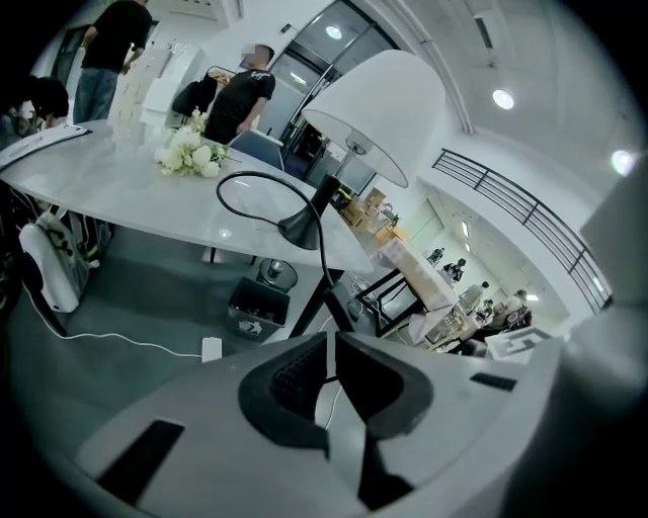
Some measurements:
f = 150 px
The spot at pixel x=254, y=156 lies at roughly 0.889 m from the camera.
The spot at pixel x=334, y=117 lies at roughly 0.135 m from the camera.
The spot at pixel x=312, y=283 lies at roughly 1.374 m from the camera.
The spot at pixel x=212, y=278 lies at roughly 0.817 m from the camera.
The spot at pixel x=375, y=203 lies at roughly 3.749 m from the camera.
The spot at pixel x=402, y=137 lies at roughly 0.148 m from the camera.
